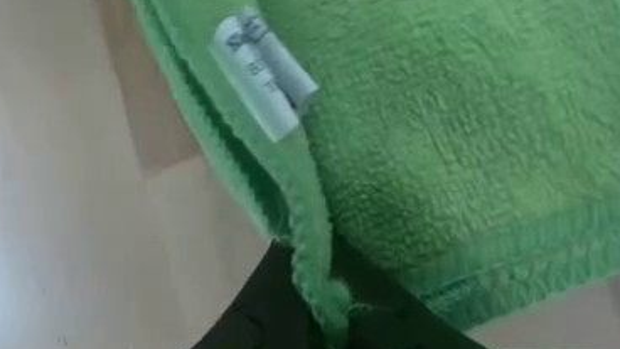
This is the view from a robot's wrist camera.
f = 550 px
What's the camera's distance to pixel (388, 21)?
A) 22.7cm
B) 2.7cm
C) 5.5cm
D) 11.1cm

D

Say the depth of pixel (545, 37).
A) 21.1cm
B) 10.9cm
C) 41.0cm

B

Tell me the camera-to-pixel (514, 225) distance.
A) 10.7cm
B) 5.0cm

A

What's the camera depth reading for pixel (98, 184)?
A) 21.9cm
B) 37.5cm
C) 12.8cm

C

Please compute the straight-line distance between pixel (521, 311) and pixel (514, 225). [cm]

1.9cm

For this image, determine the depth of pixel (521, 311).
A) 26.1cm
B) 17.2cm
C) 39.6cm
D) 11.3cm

D

